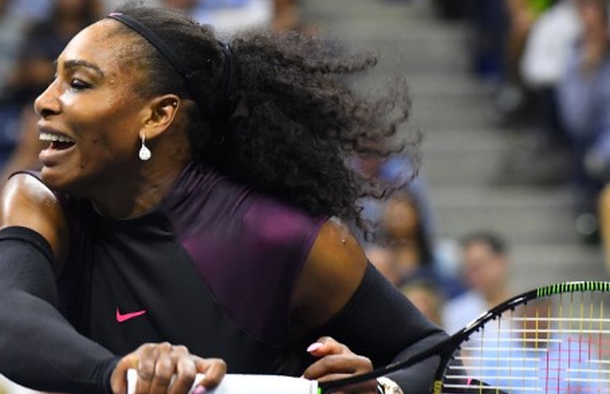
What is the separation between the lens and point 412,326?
6606 mm

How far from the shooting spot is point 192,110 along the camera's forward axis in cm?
650

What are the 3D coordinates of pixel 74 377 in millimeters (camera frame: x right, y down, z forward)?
(-359, 281, 5697)

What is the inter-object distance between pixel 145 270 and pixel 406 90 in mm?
888

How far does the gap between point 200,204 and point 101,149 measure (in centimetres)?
23

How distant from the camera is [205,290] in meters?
6.30

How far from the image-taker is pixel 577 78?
731 inches

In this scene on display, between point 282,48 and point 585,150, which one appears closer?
point 282,48

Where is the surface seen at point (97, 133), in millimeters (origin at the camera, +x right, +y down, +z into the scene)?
(-356, -109, 6272)

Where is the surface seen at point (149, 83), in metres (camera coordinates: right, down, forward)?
(-0.27, -0.20, 6.35)

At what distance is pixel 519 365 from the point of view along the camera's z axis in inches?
303

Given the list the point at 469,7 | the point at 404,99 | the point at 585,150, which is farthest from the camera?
the point at 469,7

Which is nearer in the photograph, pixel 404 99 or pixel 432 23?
pixel 404 99

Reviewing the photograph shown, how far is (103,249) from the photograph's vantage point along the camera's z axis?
6457 millimetres

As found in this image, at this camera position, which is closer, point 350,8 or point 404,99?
point 404,99

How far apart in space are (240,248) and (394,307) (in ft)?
1.28

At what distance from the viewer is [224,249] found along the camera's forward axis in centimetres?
632

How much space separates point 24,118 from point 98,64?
39.9 ft

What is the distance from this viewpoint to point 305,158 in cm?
653

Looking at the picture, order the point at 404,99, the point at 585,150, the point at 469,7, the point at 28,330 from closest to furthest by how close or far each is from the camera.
the point at 28,330, the point at 404,99, the point at 585,150, the point at 469,7

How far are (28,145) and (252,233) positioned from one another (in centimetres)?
1128

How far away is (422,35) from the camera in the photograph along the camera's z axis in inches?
887

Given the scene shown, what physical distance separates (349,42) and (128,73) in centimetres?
1554
